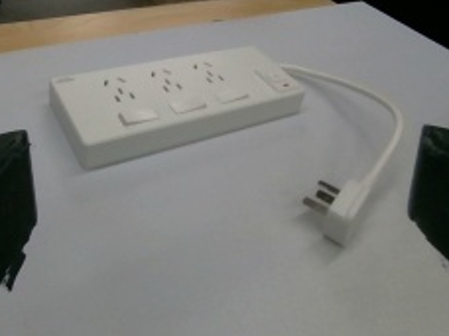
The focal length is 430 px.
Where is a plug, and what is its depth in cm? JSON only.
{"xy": [337, 203], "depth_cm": 27.6}
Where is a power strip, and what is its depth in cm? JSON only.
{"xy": [138, 109], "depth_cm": 33.5}
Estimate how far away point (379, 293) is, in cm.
26.6
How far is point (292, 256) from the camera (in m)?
0.279
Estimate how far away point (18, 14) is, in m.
1.770
